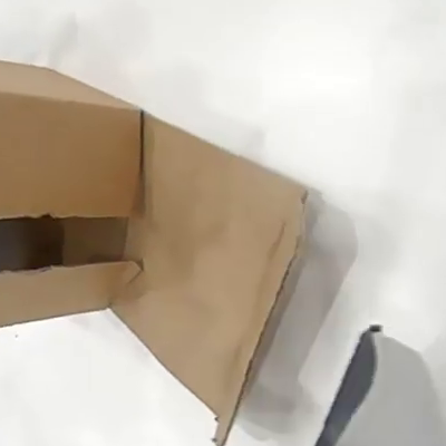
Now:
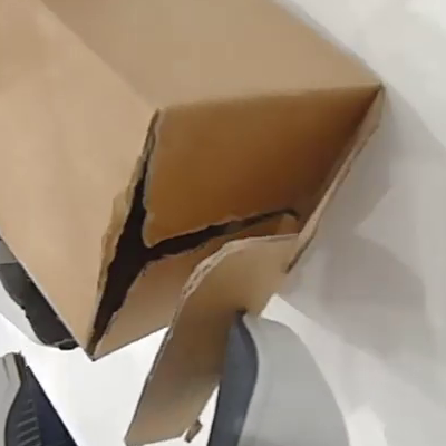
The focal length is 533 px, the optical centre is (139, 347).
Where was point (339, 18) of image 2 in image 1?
[96, 85]
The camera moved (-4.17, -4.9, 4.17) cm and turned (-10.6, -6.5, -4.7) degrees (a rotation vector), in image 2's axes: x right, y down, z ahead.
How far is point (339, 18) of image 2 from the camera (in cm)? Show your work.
Same point in image 1: (96, 85)
Lens distortion: too large to triangulate
Estimated depth ≈ 14.9 cm
